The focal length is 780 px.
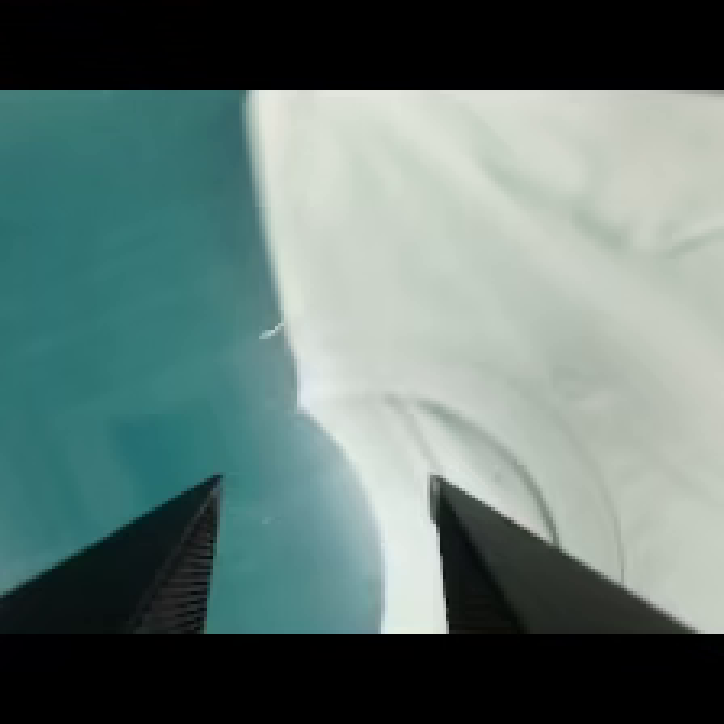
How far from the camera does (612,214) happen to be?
307 mm

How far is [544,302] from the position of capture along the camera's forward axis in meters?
0.31

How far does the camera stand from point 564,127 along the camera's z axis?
30.8cm

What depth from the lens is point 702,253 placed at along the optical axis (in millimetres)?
301

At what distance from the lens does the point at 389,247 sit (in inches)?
12.37

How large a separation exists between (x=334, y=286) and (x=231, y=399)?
6.4 cm

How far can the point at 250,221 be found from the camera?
1.035ft

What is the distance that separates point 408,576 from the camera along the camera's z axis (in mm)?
329

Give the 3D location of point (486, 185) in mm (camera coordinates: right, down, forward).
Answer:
(60, -76, 313)

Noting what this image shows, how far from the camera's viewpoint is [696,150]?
29.8 cm

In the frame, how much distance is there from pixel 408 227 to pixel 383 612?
16.3cm

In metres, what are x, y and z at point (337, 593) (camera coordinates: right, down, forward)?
(0.000, 0.095, 0.336)

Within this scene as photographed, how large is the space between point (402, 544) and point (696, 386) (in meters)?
0.13

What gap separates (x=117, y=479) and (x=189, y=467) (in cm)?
3.1

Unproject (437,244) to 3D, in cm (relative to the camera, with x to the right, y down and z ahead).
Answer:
(4.1, -5.3, 31.5)

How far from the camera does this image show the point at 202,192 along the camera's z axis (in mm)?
317

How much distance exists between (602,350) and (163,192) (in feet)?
0.62

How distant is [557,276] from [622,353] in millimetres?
40
